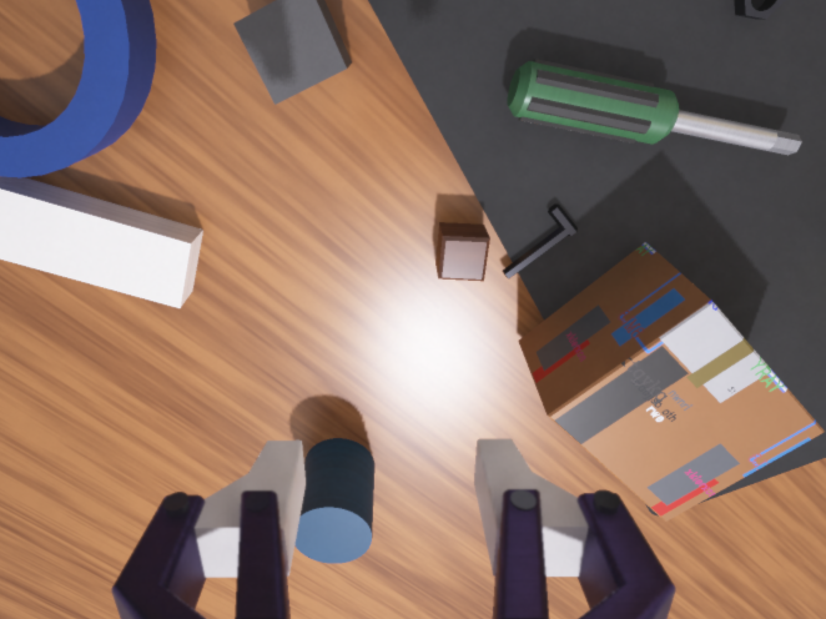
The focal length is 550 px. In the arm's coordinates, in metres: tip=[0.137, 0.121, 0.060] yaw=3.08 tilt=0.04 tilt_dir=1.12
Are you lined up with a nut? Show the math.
Nut: at (770, 0)
Spot straight below the gripper: (390, 244)
Error right in the picture ~ 0.132 m
Error up in the picture ~ 0.092 m
Picture right, in the arm's axes = (cos(yaw), sin(yaw)) = (cos(3.08), sin(3.08)) = (-0.998, 0.062)
Picture up, in the arm's axes = (-sin(yaw), cos(yaw)) = (-0.062, -0.998)
Move = error right * picture right + error up * picture up = 0.132 * (-0.998, 0.062) + 0.092 * (-0.062, -0.998) = (-0.137, -0.084) m
Target = tip + move = (0.137, 0.121) + (-0.137, -0.084) = (0.000, 0.037) m
Distance to move = sqrt((-0.137)**2 + (-0.084)**2) = 0.161 m
Lined up (within 0.02 m)? 0.161 >= 0.02, so no
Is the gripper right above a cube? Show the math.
Cube: at (293, 43)
Spot straight below the gripper: (390, 244)
Error right in the picture ~ -0.031 m
Error up in the picture ~ 0.082 m
Picture right, in the arm's axes = (cos(yaw), sin(yaw)) = (cos(3.08), sin(3.08)) = (-0.998, 0.062)
Picture up, in the arm's axes = (-sin(yaw), cos(yaw)) = (-0.062, -0.998)
Move = error right * picture right + error up * picture up = -0.031 * (-0.998, 0.062) + 0.082 * (-0.062, -0.998) = (0.026, -0.084) m
Target = tip + move = (0.137, 0.121) + (0.026, -0.084) = (0.163, 0.037) m
Distance to move = sqrt(0.026**2 + (-0.084)**2) = 0.088 m
Lined up (within 0.02 m)? 0.088 >= 0.02, so no
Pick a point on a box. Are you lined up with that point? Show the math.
Box: at (661, 386)
Spot straight below the gripper: (390, 244)
Error right in the picture ~ 0.098 m
Error up in the picture ~ -0.032 m
Picture right, in the arm's axes = (cos(yaw), sin(yaw)) = (cos(3.08), sin(3.08)) = (-0.998, 0.062)
Picture up, in the arm's axes = (-sin(yaw), cos(yaw)) = (-0.062, -0.998)
Move = error right * picture right + error up * picture up = 0.098 * (-0.998, 0.062) + (-0.032) * (-0.062, -0.998) = (-0.096, 0.038) m
Target = tip + move = (0.137, 0.121) + (-0.096, 0.038) = (0.041, 0.159) m
Distance to move = sqrt((-0.096)**2 + 0.038**2) = 0.103 m
Lined up (within 0.02 m)? 0.103 >= 0.02, so no
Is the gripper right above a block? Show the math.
Block: at (462, 251)
Spot straight below the gripper: (390, 244)
Error right in the picture ~ 0.029 m
Error up in the picture ~ 0.005 m
Picture right, in the arm's axes = (cos(yaw), sin(yaw)) = (cos(3.08), sin(3.08)) = (-0.998, 0.062)
Picture up, in the arm's axes = (-sin(yaw), cos(yaw)) = (-0.062, -0.998)
Move = error right * picture right + error up * picture up = 0.029 * (-0.998, 0.062) + 0.005 * (-0.062, -0.998) = (-0.029, -0.003) m
Target = tip + move = (0.137, 0.121) + (-0.029, -0.003) = (0.108, 0.118) m
Distance to move = sqrt((-0.029)**2 + (-0.003)**2) = 0.029 m
Lined up (within 0.02 m)? 0.029 >= 0.02, so no
